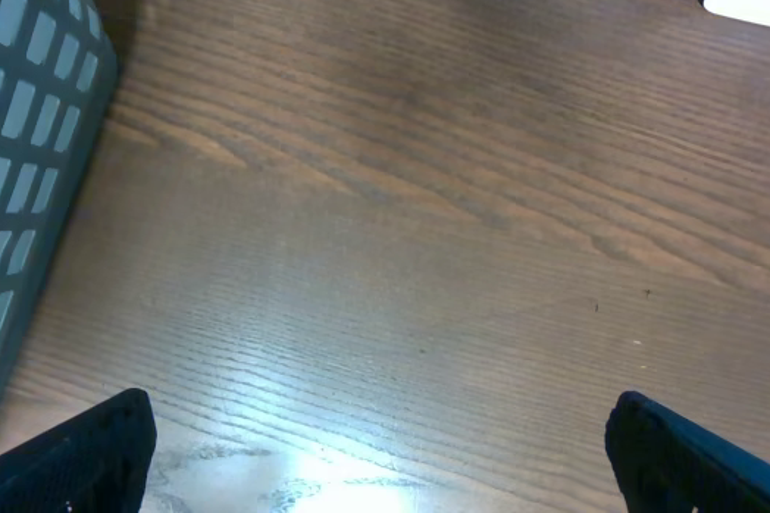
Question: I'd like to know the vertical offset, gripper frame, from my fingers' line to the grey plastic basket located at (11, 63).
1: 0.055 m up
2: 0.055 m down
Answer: 1: 0.055 m up

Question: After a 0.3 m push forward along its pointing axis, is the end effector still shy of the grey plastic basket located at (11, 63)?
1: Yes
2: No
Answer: 2: No

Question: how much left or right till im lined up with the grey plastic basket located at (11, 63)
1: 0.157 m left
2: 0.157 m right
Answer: 1: 0.157 m left

